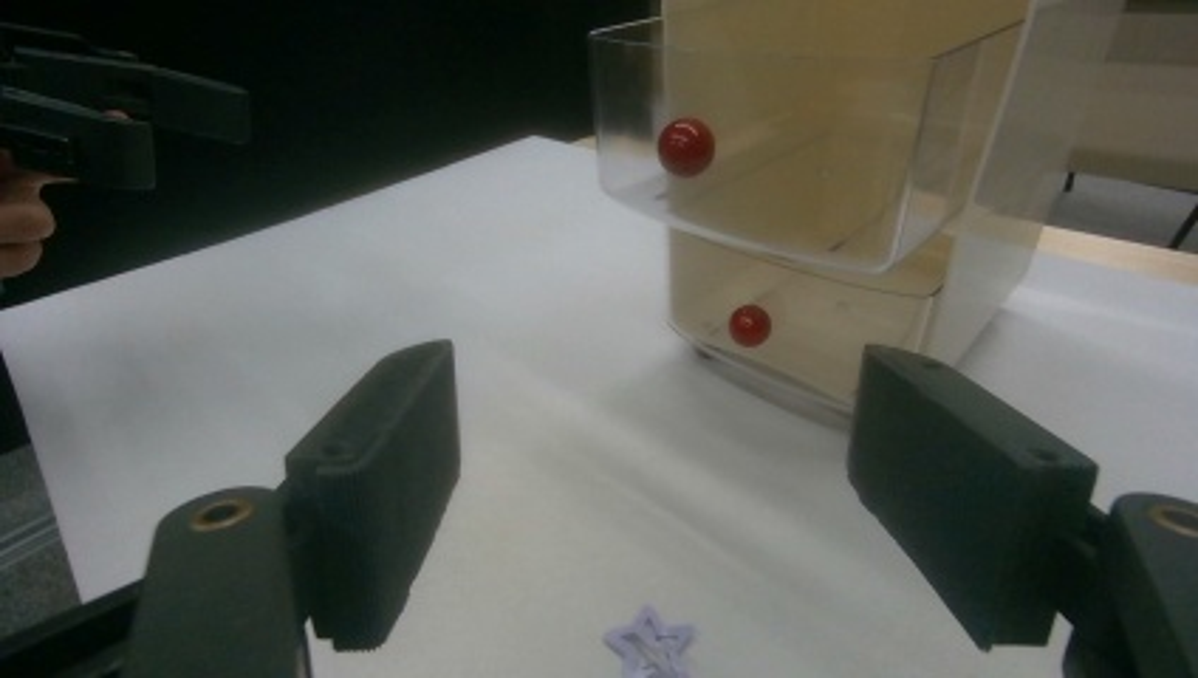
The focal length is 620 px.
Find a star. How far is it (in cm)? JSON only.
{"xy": [651, 642], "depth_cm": 20.4}
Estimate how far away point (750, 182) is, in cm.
18.4
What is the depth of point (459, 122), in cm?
107.2
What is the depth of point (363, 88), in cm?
91.6
